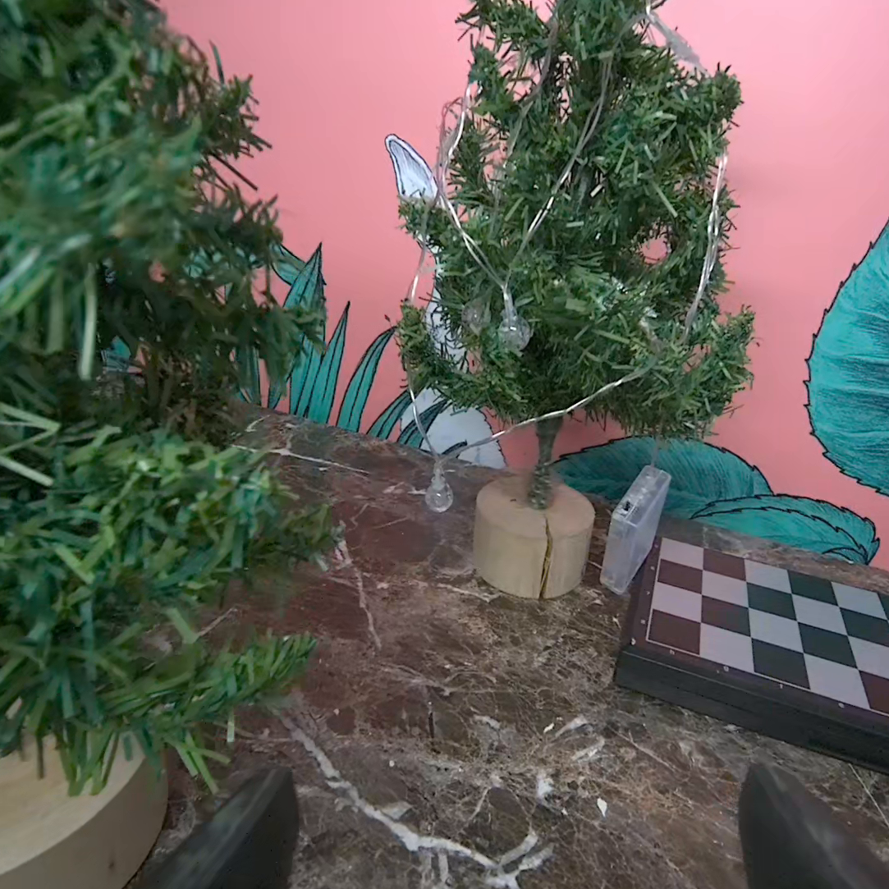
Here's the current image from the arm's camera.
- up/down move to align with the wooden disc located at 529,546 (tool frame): Down by 12.7 cm.
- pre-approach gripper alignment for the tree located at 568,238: Right by 3.1 cm, up by 6.6 cm.
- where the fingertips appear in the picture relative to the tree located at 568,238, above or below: Below.
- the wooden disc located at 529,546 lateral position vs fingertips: Right by 1.2 cm.
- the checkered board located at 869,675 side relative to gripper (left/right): Right.
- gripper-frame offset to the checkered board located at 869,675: Right by 21.9 cm, down by 16.0 cm, forward by 19.4 cm.
